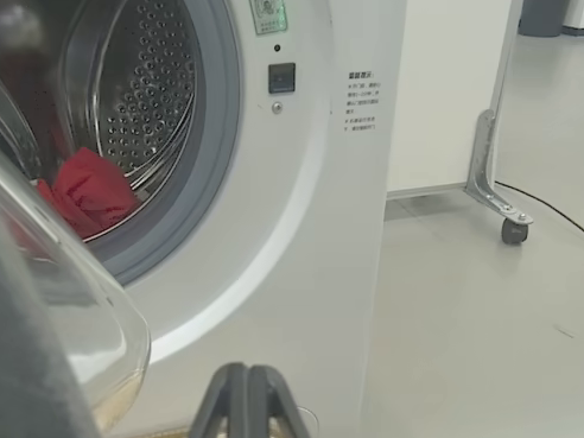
Quick sanity check: the washing machine at (x=310, y=220) more than 90 cm out from the camera?
[A] No [B] Yes
[A]

Relative to the camera, is point (x=49, y=37) nearer than point (x=534, y=367)?
[A] No [B] Yes
[B]

How far does the camera sit from point (x=397, y=433)?
[A] 71 cm [B] 134 cm [C] 252 cm
[A]

Who's closer to the camera, point (x=343, y=110) or point (x=468, y=84)?
[A] point (x=468, y=84) [B] point (x=343, y=110)
[B]

What depth does the camera see point (x=577, y=222) at?
[A] 127 cm [B] 60 cm
[A]

is point (x=249, y=94) further away than 67 cm from cam
[A] No [B] Yes
[A]

Distance between point (x=577, y=222) and the washing machine at (x=310, y=220) please
[A] 44 cm [B] 98 cm [C] 65 cm
[B]

